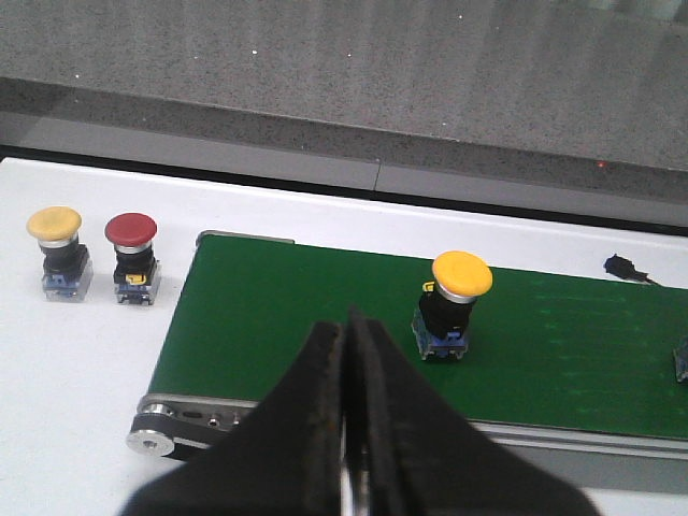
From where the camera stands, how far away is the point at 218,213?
0.56 metres

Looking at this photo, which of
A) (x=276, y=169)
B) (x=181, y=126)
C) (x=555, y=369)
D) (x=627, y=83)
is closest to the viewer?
(x=555, y=369)

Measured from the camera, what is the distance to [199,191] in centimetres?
58.4

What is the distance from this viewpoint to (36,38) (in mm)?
602

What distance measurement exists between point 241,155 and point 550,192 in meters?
0.36

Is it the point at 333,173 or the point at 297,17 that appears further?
the point at 297,17

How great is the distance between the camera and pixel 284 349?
1.177 feet

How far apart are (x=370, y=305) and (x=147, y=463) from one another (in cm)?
18.6

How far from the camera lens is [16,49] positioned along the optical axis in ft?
1.89

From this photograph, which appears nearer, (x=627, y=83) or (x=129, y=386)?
(x=129, y=386)

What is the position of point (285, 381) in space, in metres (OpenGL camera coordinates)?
(-0.010, -0.025, -0.090)

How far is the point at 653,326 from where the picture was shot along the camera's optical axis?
424 mm

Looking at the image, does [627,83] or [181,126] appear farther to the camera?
[627,83]

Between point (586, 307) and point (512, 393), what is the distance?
121 mm

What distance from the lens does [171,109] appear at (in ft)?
1.79

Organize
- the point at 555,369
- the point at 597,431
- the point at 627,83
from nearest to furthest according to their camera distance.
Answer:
1. the point at 597,431
2. the point at 555,369
3. the point at 627,83

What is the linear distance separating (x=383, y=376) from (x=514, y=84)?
0.68 m

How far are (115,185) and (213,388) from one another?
0.33 metres

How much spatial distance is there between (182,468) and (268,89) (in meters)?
0.56

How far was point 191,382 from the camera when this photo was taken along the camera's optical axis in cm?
32.9

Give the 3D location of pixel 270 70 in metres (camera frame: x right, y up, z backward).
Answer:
(-0.088, 0.194, -0.625)

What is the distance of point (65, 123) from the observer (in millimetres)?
564

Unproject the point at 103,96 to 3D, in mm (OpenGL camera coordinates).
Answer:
(-244, 140, -538)
